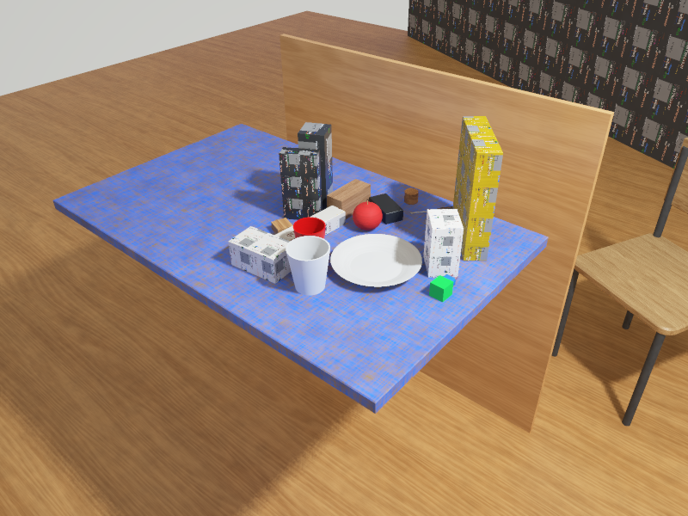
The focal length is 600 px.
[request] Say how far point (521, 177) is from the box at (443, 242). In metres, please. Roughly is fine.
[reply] 0.5 meters
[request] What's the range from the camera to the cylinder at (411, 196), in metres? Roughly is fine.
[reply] 1.6 meters
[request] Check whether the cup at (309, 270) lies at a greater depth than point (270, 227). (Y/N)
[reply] N
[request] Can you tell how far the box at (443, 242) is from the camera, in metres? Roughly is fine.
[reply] 1.3 meters
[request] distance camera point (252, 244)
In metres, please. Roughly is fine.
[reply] 1.3 meters
